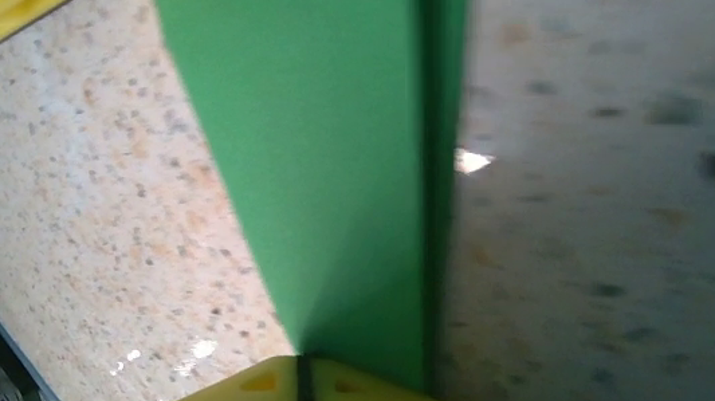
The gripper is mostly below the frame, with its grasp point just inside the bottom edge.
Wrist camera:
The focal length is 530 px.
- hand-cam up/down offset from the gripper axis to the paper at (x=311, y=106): up: 5.1 cm
